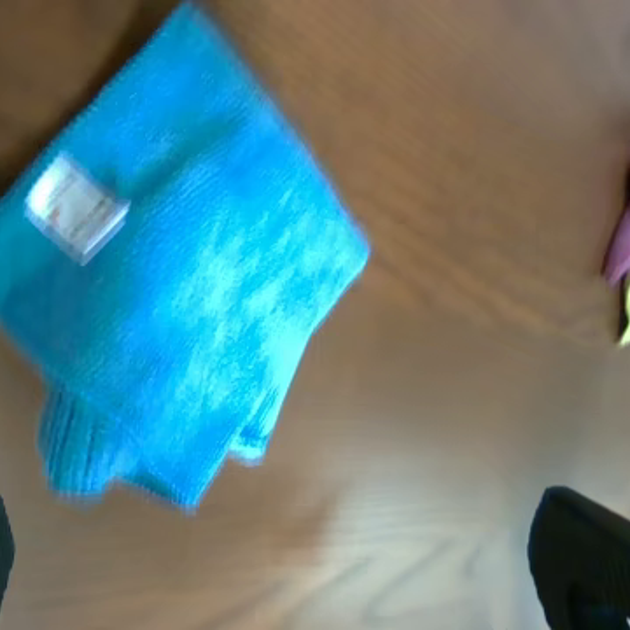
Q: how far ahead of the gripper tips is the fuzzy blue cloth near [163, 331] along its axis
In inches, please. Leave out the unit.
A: 3.9
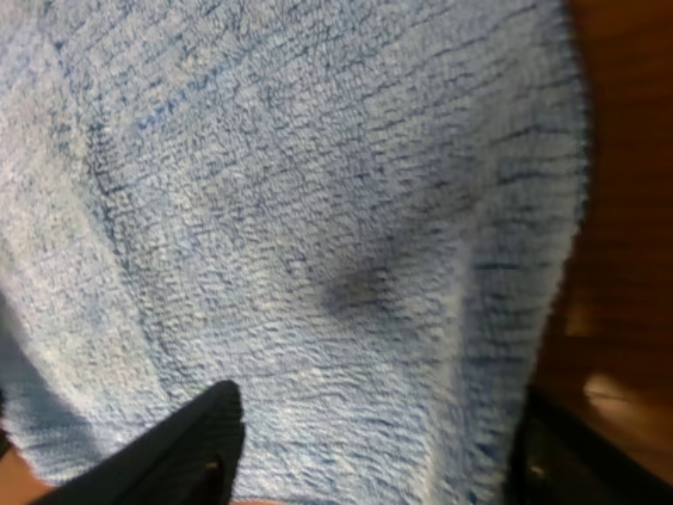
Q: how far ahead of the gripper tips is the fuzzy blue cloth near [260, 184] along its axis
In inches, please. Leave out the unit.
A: 1.6
